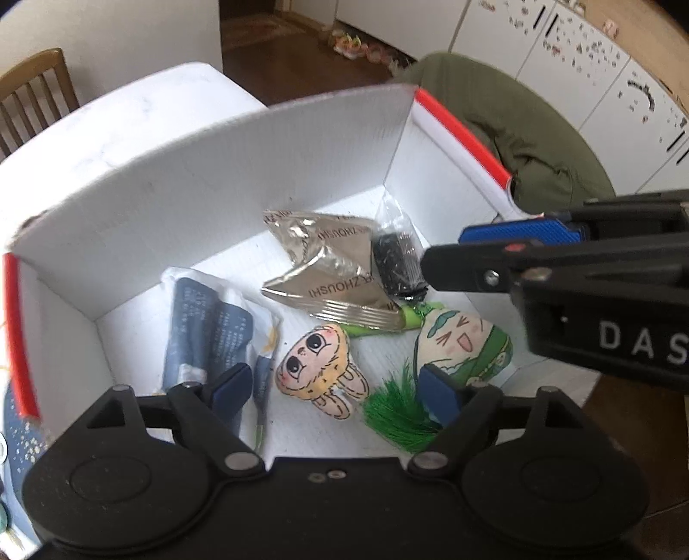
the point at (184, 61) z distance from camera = 85 cm
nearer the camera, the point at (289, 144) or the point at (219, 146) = the point at (219, 146)
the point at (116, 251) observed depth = 16 cm
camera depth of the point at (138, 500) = 4 cm
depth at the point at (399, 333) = 23 cm
